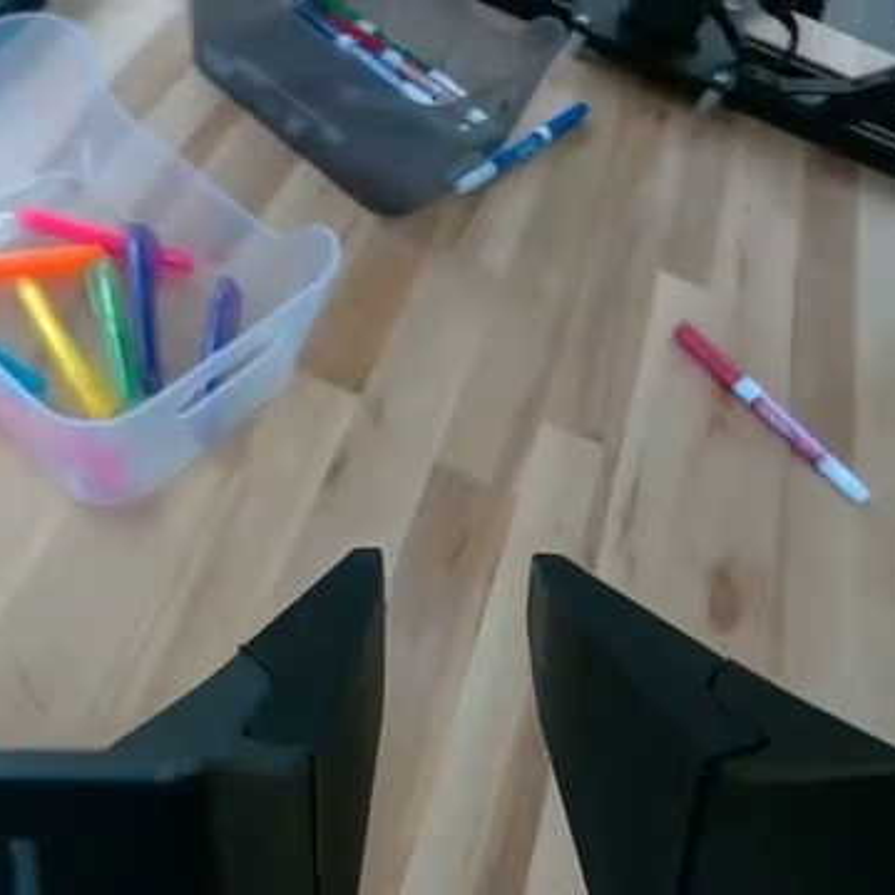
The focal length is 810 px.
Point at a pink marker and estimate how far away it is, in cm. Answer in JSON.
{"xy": [704, 351], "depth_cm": 45.6}
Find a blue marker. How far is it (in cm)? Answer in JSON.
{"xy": [518, 152], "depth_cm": 50.0}
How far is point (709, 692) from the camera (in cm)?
6.8
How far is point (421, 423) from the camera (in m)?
0.392
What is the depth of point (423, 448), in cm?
38.6
